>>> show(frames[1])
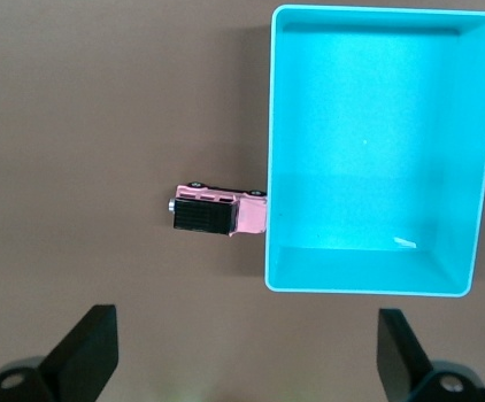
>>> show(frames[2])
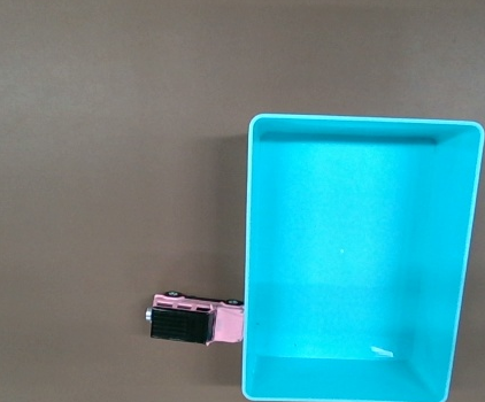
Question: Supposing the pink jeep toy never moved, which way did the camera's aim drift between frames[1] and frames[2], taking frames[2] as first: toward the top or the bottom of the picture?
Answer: the bottom

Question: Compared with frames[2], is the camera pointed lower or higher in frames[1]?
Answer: lower

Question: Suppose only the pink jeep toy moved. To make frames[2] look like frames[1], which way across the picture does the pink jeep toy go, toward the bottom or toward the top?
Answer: toward the top

